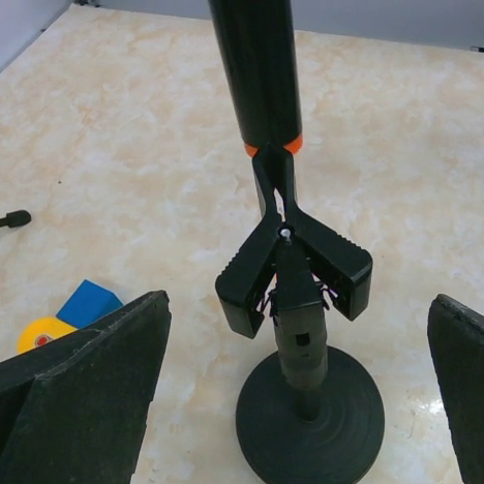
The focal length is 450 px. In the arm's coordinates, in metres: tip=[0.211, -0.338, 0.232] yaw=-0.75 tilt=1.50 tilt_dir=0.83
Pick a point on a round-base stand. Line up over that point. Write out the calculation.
Round-base stand: pixel (312, 457)
Going straight down, the gripper lands at: (293, 306)
Gap right in the image ~ -0.005 m, ignoring height (the point only appears right of the landing spot because of the viewpoint)
Gap up in the image ~ -0.008 m
Image right, in the arm's axes = (cos(yaw), sin(yaw)) = (cos(-0.75), sin(-0.75)) = (0.732, -0.682)
Image up, in the arm's axes = (-sin(yaw), cos(yaw)) = (0.682, 0.732)
Move = gap right * image right + gap up * image up = -0.005 * (0.732, -0.682) + (-0.008) * (0.682, 0.732) = (-0.009, -0.002) m
Target = tip + move = (0.211, -0.338) + (-0.009, -0.002) = (0.202, -0.340) m
Distance to move = sqrt((-0.009)**2 + (-0.002)**2) = 0.009 m
Lined up before moving (within 0.02 m)? 0.009 < 0.02, so yes
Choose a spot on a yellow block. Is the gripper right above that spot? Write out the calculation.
Yellow block: pixel (47, 328)
Going straight down, the gripper lands at: (293, 306)
Gap right in the image ~ -0.213 m
Gap up in the image ~ 0.085 m, ignoring height (the point only appears below the landing spot because of the viewpoint)
Image right, in the arm's axes = (cos(yaw), sin(yaw)) = (cos(-0.75), sin(-0.75)) = (0.732, -0.682)
Image up, in the arm's axes = (-sin(yaw), cos(yaw)) = (0.682, 0.732)
Move = gap right * image right + gap up * image up = -0.213 * (0.732, -0.682) + 0.085 * (0.682, 0.732) = (-0.098, 0.207) m
Target = tip + move = (0.211, -0.338) + (-0.098, 0.207) = (0.113, -0.131) m
Distance to move = sqrt((-0.098)**2 + 0.207**2) = 0.229 m
Lined up (within 0.02 m)? 0.229 >= 0.02, so no
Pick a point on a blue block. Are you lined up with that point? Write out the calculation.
Blue block: pixel (93, 302)
Going straight down, the gripper lands at: (293, 306)
Gap right in the image ~ -0.179 m
Gap up in the image ~ 0.106 m
Image right, in the arm's axes = (cos(yaw), sin(yaw)) = (cos(-0.75), sin(-0.75)) = (0.732, -0.682)
Image up, in the arm's axes = (-sin(yaw), cos(yaw)) = (0.682, 0.732)
Move = gap right * image right + gap up * image up = -0.179 * (0.732, -0.682) + 0.106 * (0.682, 0.732) = (-0.059, 0.200) m
Target = tip + move = (0.211, -0.338) + (-0.059, 0.200) = (0.152, -0.138) m
Distance to move = sqrt((-0.059)**2 + 0.200**2) = 0.209 m
Lined up (within 0.02 m)? 0.209 >= 0.02, so no
